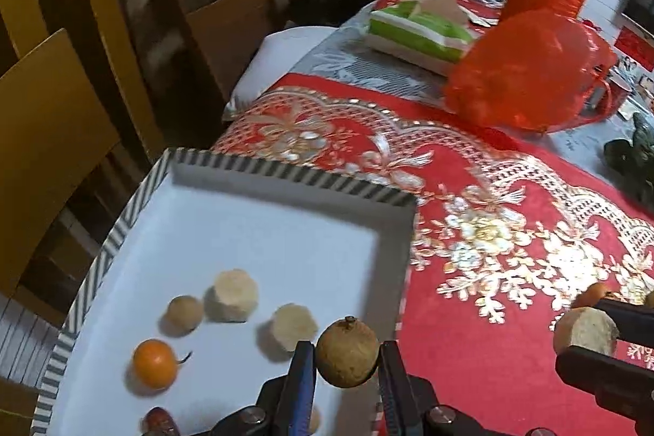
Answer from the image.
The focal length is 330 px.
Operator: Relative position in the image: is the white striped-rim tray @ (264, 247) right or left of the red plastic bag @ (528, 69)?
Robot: left
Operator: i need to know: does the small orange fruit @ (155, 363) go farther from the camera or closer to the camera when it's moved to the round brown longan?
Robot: closer
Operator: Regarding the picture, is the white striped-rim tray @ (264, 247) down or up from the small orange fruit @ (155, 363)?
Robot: up
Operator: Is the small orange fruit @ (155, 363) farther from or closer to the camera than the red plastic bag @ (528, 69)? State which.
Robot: closer
